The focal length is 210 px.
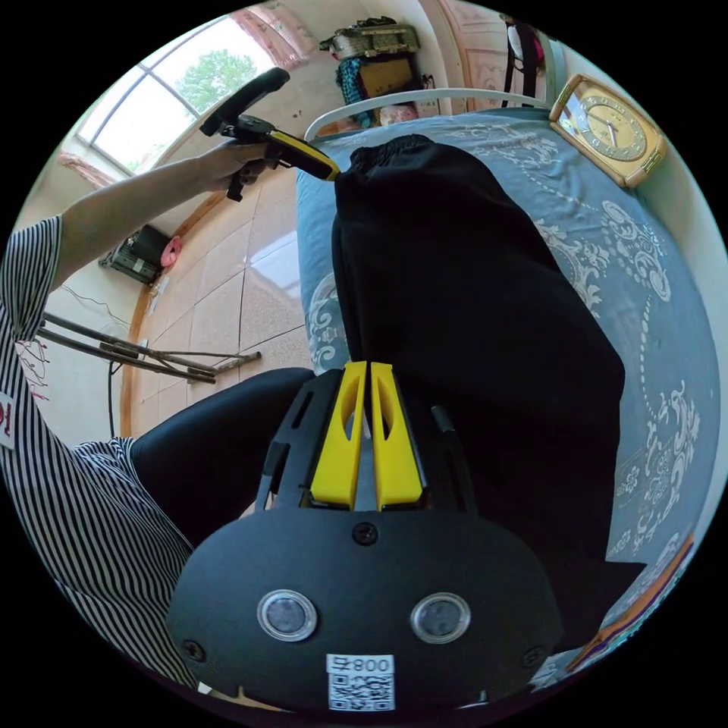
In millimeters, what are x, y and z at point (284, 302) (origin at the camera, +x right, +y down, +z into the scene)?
(-511, -419, 1200)

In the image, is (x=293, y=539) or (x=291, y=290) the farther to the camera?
(x=291, y=290)

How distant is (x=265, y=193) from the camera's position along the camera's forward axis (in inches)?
65.18

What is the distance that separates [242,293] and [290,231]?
1.936 feet

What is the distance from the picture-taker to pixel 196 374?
1162mm

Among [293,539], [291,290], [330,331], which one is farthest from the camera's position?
[291,290]

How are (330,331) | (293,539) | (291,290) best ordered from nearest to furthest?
(293,539) < (330,331) < (291,290)

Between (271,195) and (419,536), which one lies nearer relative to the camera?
(419,536)

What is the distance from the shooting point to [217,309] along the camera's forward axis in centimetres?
142.2

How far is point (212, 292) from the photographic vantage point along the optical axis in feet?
4.919

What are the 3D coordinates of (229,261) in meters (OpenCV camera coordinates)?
(-1.245, -0.981, 1.521)

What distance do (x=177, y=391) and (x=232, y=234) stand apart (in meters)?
1.603

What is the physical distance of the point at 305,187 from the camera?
1.399ft

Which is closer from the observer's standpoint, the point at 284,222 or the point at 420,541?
the point at 420,541

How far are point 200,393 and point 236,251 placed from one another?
4.131 ft

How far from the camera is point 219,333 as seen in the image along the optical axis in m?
1.353

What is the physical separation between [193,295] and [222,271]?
47.4 centimetres

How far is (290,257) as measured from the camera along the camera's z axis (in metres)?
1.280

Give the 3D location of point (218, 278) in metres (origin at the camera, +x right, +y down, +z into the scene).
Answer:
(-1.329, -0.818, 1.514)

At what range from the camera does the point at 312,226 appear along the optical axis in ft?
1.221

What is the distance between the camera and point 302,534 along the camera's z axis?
0.044m

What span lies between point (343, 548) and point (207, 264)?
258.6 centimetres

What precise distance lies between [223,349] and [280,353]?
56.5 cm
